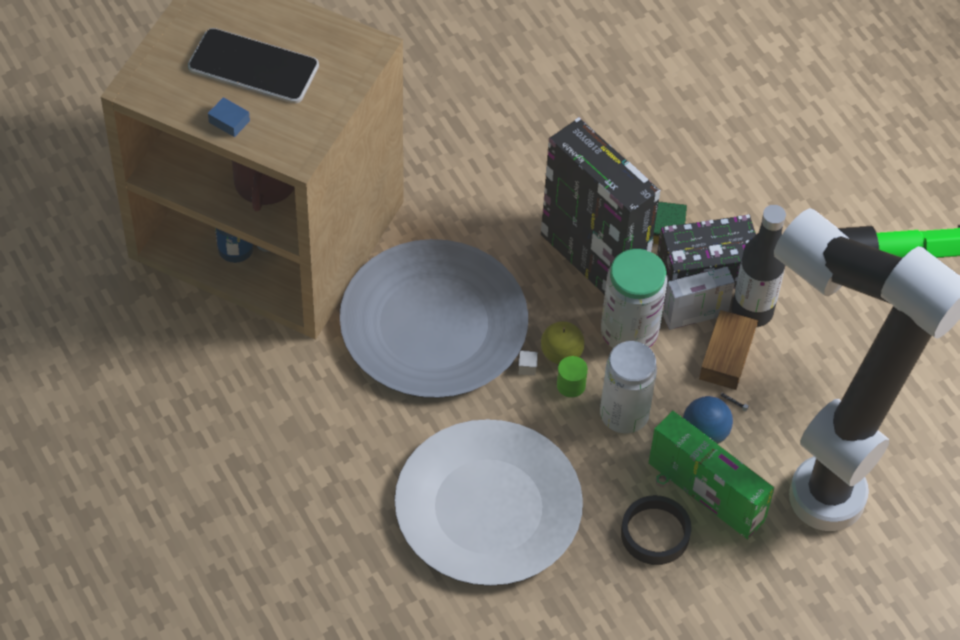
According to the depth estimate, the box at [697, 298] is 10.6 feet from the camera.
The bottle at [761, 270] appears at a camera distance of 10.4 feet.
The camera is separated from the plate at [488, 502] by 10.2 feet.
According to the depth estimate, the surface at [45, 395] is 10.5 feet from the camera.
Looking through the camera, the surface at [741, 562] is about 10.1 feet away.
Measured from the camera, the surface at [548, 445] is 10.3 feet away.
